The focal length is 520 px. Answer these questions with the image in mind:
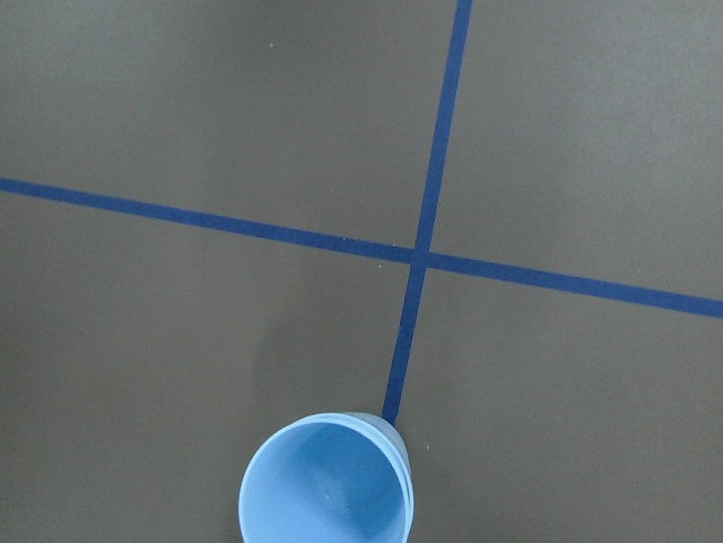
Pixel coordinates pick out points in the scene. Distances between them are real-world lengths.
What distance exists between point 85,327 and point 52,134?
5.97 inches

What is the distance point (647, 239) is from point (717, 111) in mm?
90

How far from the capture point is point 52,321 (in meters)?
0.38

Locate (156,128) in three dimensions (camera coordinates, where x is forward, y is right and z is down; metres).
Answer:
(0.381, -0.150, -0.103)

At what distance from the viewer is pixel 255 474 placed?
0.872 ft

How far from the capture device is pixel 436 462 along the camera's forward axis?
0.32 metres

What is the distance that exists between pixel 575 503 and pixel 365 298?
0.17 metres

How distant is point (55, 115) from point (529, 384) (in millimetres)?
392

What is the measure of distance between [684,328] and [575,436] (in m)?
0.09

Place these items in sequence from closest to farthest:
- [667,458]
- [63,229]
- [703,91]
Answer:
[667,458]
[703,91]
[63,229]

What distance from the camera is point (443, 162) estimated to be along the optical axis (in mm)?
342

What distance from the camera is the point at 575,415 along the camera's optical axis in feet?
1.01

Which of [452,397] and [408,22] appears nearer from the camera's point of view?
[452,397]

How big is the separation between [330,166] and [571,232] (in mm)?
161

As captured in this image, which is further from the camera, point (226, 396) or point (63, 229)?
point (63, 229)

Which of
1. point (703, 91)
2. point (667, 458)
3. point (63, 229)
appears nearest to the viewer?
point (667, 458)

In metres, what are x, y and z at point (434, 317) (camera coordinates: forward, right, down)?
(0.330, 0.046, 0.030)

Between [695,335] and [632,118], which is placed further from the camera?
[632,118]

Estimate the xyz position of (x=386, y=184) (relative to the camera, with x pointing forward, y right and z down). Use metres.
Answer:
(0.346, 0.017, -0.056)

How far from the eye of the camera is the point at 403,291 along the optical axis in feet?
1.10

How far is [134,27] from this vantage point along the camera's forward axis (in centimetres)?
39.5

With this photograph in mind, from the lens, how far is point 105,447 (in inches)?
14.00

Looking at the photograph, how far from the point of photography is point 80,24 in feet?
1.32
